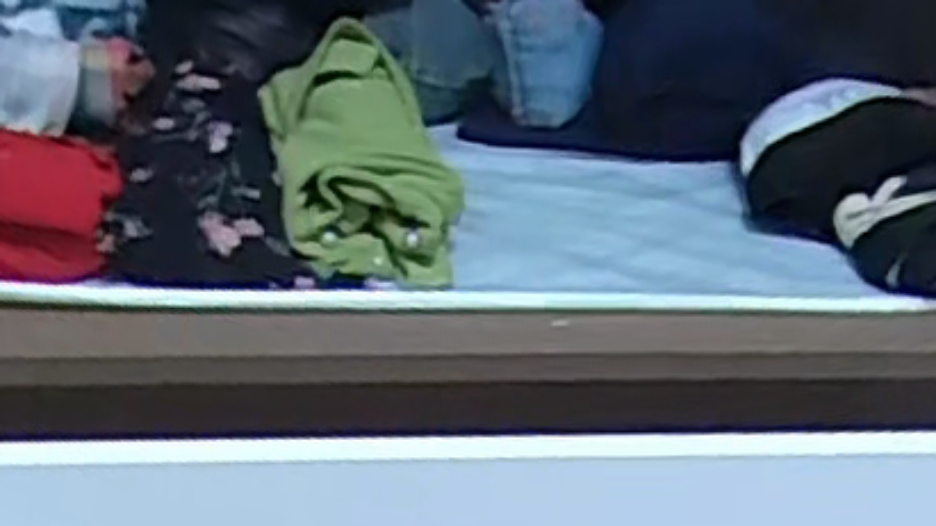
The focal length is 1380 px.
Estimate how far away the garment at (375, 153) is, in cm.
81.2
